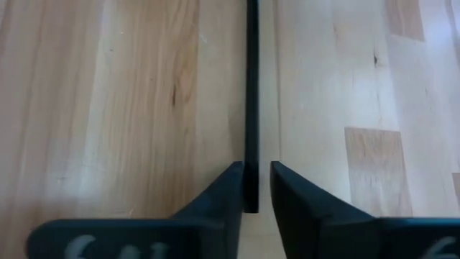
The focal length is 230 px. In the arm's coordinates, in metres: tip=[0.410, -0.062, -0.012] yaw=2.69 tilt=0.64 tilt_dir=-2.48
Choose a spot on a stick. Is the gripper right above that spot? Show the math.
Stick: at (251, 86)
Spot straight below the gripper: (253, 172)
Offset right in the picture ~ -0.004 m
Offset up in the picture ~ 0.038 m
Picture right, in the arm's axes = (cos(yaw), sin(yaw)) = (cos(2.69), sin(2.69)) = (-0.900, 0.436)
Picture up, in the arm's axes = (-sin(yaw), cos(yaw)) = (-0.436, -0.900)
Move = offset right * picture right + offset up * picture up = -0.004 * (-0.900, 0.436) + 0.038 * (-0.436, -0.900) = (-0.013, -0.036) m
Target = tip + move = (0.410, -0.062) + (-0.013, -0.036) = (0.397, -0.098) m
Length of the move = sqrt((-0.013)**2 + (-0.036)**2) = 0.038 m
Lined up (within 0.02 m)? 0.038 >= 0.02, so no
